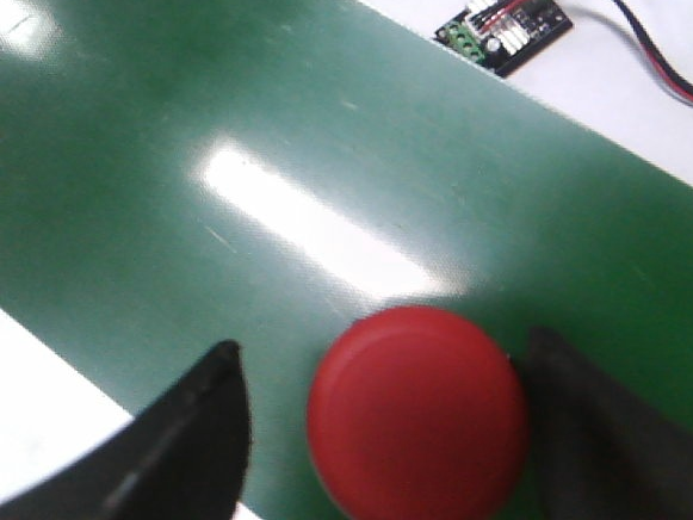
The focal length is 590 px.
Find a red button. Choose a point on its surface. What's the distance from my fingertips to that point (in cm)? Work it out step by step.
Where the fingertips would meet: pixel (393, 381), depth ≈ 11.7 cm
Red button: pixel (418, 413), depth ≈ 11.5 cm
Forward = object depth − fingertip depth = 11.5 − 11.7 = -0.2 cm
Right of the fingertips ≈ 0.5 cm
Down from the fingertips ≈ 0.6 cm
Total distance = √(forward² + right² + down²) = √((-0.2)² + 0.5² + 0.6²) = 0.8 cm
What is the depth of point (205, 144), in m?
0.190
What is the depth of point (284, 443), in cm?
17.2
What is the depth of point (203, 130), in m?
0.191
